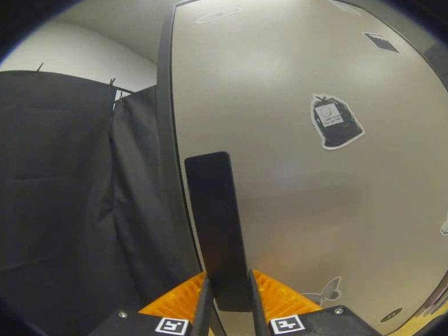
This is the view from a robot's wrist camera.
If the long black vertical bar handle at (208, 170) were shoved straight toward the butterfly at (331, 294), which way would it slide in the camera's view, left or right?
right
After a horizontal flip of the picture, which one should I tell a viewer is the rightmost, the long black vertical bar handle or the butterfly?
the long black vertical bar handle
